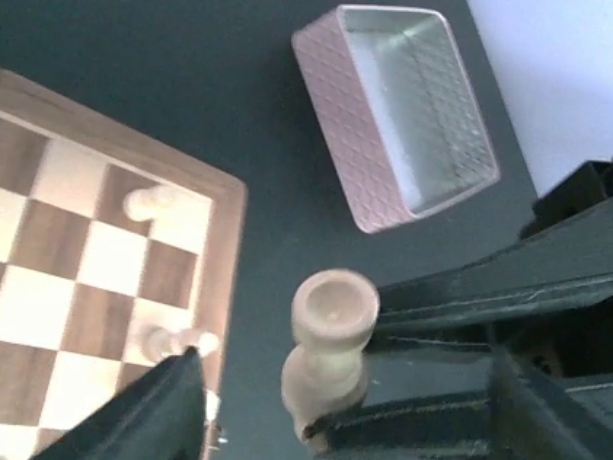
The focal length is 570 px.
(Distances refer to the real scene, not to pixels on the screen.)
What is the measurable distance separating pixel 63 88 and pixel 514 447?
0.969ft

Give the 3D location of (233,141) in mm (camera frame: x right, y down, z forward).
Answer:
(-48, -59, 380)

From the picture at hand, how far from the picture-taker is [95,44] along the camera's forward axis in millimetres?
323

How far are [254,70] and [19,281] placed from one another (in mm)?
225

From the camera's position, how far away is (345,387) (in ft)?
0.330

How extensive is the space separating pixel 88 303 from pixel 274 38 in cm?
25.3

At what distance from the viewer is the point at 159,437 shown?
7.4 centimetres

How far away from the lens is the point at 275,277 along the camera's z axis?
38.1 centimetres

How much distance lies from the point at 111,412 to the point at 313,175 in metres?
0.363

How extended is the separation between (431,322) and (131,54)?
29.0 cm

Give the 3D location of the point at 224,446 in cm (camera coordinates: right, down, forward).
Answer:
(-4.5, 12.0, 32.9)

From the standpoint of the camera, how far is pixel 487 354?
149 millimetres

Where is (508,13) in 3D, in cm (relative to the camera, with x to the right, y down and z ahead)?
(26.8, -28.6, 72.1)

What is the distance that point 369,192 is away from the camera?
1.419 ft

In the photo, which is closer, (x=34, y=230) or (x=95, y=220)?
(x=34, y=230)

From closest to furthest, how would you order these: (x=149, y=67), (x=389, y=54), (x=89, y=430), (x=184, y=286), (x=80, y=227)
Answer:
(x=89, y=430)
(x=80, y=227)
(x=184, y=286)
(x=149, y=67)
(x=389, y=54)

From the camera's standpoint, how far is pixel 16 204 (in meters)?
0.254

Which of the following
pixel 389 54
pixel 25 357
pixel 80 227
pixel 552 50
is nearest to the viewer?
pixel 25 357

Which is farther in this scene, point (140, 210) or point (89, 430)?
point (140, 210)

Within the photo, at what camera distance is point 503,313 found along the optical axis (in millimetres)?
110

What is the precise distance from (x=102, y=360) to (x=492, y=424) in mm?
217

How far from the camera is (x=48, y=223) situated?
0.858 ft

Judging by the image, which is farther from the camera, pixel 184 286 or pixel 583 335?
pixel 184 286
